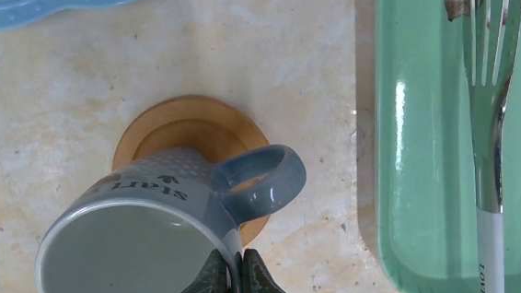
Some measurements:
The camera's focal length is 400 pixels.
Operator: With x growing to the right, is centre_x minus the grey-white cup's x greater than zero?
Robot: yes
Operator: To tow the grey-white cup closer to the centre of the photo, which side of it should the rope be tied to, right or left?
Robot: right
